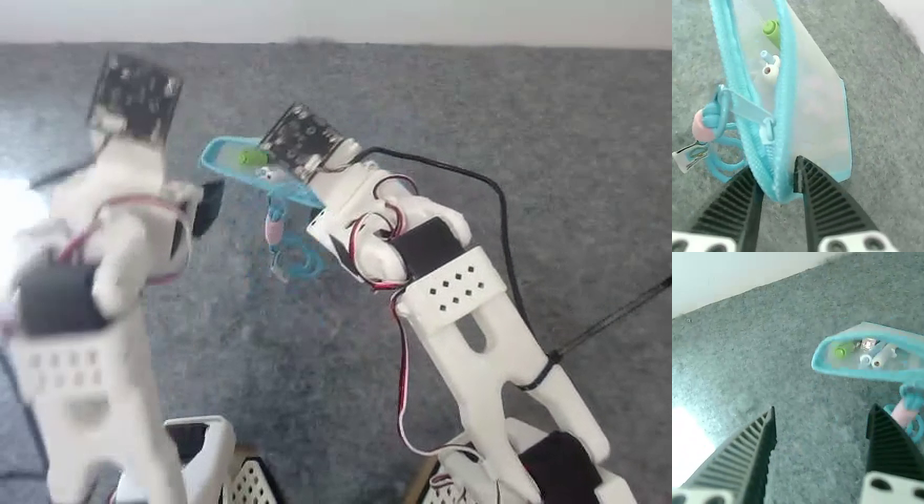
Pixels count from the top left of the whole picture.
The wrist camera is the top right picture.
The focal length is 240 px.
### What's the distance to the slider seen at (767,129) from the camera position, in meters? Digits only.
0.12

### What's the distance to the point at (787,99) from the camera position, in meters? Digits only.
0.13

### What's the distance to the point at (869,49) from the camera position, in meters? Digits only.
0.34

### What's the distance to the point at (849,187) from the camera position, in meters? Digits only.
0.29

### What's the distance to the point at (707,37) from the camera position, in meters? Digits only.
0.28

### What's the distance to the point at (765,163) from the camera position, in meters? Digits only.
0.12

